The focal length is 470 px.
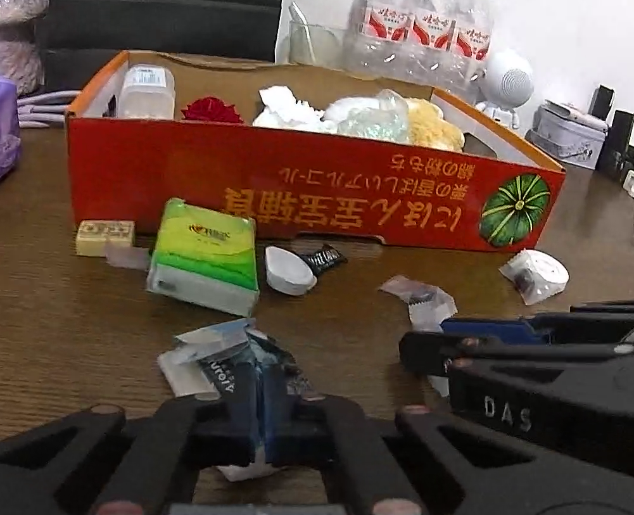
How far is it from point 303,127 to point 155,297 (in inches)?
9.21

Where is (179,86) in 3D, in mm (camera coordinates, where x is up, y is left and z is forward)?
(167, 130, 424)

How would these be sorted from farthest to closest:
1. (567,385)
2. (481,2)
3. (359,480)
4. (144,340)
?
(481,2) > (144,340) > (567,385) > (359,480)

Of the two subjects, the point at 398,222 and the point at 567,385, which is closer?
the point at 567,385

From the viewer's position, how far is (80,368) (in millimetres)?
174

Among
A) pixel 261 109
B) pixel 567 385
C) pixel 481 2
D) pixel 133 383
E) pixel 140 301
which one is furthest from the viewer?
pixel 481 2

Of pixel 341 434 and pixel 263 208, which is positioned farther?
pixel 263 208

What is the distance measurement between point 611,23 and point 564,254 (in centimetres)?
56.8

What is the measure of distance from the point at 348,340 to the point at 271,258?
0.192 ft

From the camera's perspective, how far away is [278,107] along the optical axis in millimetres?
426

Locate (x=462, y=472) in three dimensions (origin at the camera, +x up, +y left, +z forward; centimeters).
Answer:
(-3.5, -2.4, 6.9)

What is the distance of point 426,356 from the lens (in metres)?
0.201

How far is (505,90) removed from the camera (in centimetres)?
60.4

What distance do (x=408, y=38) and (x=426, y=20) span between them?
3.7 cm

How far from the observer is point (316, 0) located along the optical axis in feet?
1.857

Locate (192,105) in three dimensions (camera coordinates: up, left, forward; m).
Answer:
(0.135, 0.108, 0.392)

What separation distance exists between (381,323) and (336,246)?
71mm

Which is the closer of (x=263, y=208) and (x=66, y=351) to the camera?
(x=66, y=351)

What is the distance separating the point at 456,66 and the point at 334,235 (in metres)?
0.423

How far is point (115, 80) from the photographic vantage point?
1.100 feet

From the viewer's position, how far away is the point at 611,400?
3.65 inches

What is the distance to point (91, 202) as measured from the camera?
0.244 m

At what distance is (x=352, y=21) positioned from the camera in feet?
1.893
